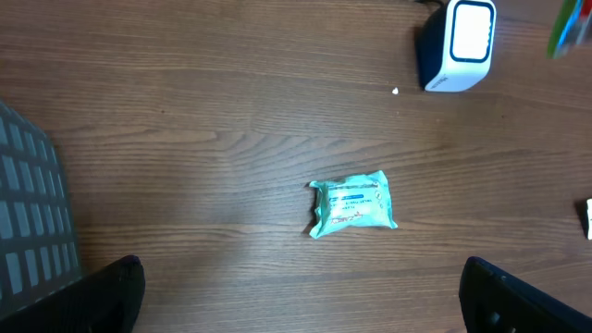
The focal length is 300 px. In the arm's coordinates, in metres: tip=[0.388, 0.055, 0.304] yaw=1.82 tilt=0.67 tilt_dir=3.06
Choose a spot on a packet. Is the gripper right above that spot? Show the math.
Packet: at (354, 203)
Where the gripper would land: (236, 232)
Gap right in the picture ≈ 0.147 m
Gap up in the picture ≈ 0.037 m
Picture right, in the arm's axes = (cos(yaw), sin(yaw)) = (cos(1.82), sin(1.82)) = (-0.247, 0.969)
Picture up, in the arm's axes = (-sin(yaw), cos(yaw)) = (-0.969, -0.247)
Move = gap right · picture right + gap up · picture up = 0.147 · (-0.247, 0.969) + 0.037 · (-0.969, -0.247) = (-0.072, 0.133) m
New position = tip + move = (0.388, 0.055) + (-0.072, 0.133) = (0.316, 0.188) m
Distance to move = √((-0.072)² + 0.133²) = 0.151 m
Lined up (within 0.02 m)? 0.151 ≥ 0.02, so no
